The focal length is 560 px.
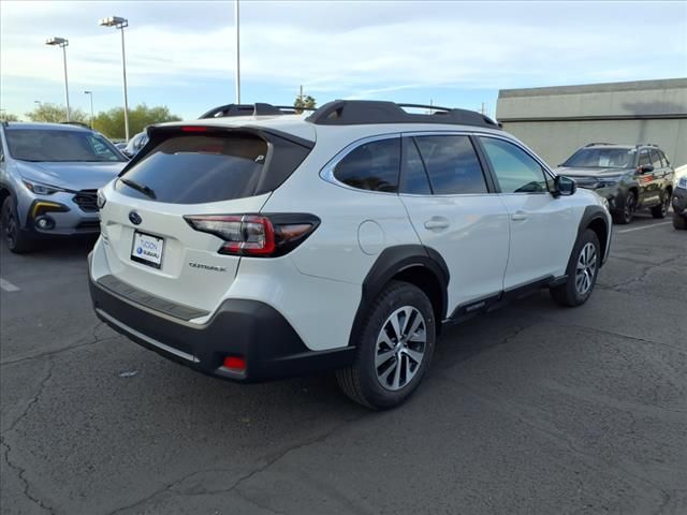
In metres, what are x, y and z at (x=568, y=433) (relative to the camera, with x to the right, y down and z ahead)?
(1.27, 1.00, 3.16)

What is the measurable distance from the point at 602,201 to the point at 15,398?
5505 mm

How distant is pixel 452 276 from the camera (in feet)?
12.0

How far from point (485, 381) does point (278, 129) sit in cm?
220

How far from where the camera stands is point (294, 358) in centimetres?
279

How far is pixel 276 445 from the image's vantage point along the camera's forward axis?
10.0 ft

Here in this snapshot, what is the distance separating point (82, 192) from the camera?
23.0 ft

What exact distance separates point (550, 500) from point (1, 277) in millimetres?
6268

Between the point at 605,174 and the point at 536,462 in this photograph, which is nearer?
the point at 536,462

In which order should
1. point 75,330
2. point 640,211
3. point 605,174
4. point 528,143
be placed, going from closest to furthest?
1. point 75,330
2. point 605,174
3. point 640,211
4. point 528,143

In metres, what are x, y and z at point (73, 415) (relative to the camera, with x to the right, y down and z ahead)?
(-1.62, 0.95, 3.35)

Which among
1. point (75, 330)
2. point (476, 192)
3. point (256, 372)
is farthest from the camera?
point (75, 330)

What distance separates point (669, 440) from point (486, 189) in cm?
195

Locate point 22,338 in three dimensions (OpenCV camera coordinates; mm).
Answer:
(-2637, 665, 4578)

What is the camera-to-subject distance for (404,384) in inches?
136

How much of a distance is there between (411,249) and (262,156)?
1.02 m

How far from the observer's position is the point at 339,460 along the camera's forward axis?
9.53ft

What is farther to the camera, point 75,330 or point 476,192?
point 75,330

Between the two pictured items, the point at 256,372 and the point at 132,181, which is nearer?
the point at 256,372

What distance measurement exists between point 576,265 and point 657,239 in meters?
5.86

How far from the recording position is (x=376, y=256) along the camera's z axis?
3061mm

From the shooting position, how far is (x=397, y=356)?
3.37m

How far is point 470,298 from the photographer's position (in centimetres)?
391
